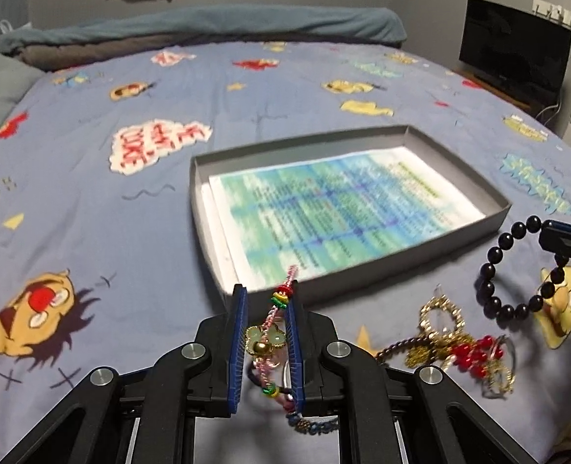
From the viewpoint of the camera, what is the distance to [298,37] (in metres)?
1.027

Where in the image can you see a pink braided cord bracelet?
[273, 327]

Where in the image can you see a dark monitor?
(512, 41)

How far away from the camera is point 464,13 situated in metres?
1.304

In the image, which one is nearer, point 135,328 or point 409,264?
point 135,328

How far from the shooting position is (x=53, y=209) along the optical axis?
0.882 feet

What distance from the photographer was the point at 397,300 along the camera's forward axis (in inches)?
8.55

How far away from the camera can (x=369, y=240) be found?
263 mm

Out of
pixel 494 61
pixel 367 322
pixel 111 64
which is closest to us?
pixel 367 322

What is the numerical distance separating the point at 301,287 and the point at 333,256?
6.7 centimetres

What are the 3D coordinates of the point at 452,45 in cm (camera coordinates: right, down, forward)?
(114.2, -122.3, 150.8)

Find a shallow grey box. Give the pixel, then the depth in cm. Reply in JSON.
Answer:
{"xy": [483, 223], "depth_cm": 23.9}

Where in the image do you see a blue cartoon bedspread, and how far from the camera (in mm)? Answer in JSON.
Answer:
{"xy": [70, 199], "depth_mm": 282}

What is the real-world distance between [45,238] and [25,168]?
190mm

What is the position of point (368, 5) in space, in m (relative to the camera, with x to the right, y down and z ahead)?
(0.749, -1.913, 1.974)

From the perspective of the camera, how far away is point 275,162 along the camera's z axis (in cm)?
34.2

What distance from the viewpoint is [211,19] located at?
920mm

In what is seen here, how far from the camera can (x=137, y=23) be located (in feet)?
2.728

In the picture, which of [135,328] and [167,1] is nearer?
[135,328]

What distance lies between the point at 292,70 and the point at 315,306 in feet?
2.155

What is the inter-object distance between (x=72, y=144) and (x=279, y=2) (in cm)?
218.6
